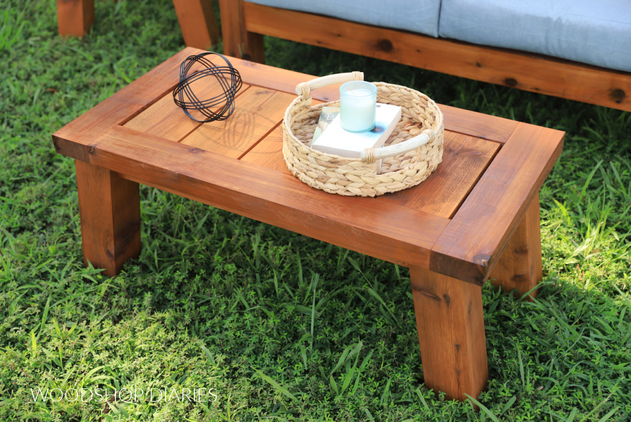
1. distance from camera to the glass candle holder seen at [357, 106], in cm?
180.2 centimeters
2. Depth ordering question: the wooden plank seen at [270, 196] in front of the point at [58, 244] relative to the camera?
yes
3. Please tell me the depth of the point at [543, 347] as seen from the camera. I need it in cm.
201.0 centimeters
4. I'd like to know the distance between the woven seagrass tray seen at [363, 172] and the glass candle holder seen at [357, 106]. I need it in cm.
14.9 centimeters
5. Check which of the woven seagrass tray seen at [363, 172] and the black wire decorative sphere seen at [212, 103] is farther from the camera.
the black wire decorative sphere
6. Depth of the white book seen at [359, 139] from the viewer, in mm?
1818 millimeters
